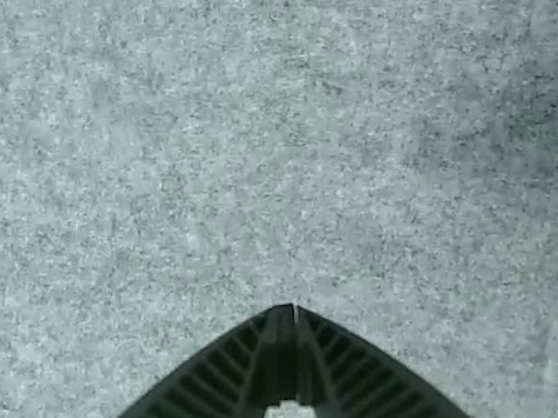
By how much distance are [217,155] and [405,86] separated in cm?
7.8

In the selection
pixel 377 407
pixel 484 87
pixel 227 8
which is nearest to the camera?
pixel 377 407

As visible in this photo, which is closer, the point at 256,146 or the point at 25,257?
the point at 256,146

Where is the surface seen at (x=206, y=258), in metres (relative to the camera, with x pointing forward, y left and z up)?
(0.253, 0.029, -0.020)

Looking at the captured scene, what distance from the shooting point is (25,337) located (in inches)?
10.81

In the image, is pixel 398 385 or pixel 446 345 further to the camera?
pixel 446 345

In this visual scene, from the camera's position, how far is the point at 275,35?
0.24 meters

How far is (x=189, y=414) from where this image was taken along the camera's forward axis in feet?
0.33

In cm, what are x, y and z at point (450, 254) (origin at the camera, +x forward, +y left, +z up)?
(22.5, -6.3, -1.7)

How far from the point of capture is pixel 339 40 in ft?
0.77

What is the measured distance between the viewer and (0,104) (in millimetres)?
275

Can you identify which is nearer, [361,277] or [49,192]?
[361,277]

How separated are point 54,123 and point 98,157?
0.02 m

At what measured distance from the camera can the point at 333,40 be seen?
236mm

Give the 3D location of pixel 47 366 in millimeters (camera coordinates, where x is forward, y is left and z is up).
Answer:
(272, 97, -67)

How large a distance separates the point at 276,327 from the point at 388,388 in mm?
30

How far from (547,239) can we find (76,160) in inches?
7.41

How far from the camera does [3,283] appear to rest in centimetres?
27.7

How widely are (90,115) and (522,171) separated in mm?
172

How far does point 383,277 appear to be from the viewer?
0.23m

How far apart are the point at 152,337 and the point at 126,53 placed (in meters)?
0.12

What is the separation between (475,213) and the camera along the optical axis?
222 mm

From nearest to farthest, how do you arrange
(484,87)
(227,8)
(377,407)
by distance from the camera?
(377,407) → (484,87) → (227,8)
